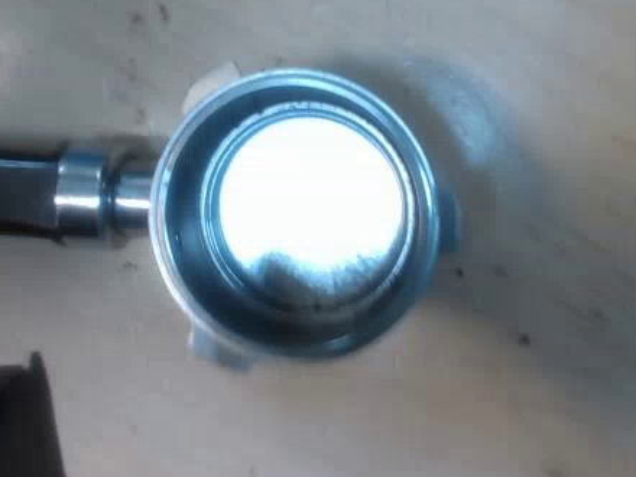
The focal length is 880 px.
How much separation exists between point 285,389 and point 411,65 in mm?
86

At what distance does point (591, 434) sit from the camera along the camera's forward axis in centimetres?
20.7

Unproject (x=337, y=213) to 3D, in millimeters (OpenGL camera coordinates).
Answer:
(4, 6, -197)

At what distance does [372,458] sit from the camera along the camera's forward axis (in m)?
0.221

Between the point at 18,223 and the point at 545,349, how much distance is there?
5.08 inches

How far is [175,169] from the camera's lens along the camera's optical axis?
183mm

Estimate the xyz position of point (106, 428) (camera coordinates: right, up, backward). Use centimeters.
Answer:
(-5.6, -5.1, -23.8)

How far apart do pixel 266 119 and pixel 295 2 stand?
0.036 meters

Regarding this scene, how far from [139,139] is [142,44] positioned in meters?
0.024

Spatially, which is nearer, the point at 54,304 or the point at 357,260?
the point at 357,260

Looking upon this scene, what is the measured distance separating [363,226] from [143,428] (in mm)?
86

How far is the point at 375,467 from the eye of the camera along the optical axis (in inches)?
8.70

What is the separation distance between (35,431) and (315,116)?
0.106 m

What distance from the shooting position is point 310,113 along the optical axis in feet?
0.631

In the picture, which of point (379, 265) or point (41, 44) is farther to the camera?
point (41, 44)

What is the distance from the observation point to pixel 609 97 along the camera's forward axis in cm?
19.7

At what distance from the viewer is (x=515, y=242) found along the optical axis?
206mm

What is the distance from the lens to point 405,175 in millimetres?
180

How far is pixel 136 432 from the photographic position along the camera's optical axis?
0.774ft

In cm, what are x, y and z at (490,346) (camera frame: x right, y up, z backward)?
(4.1, -2.6, -21.0)
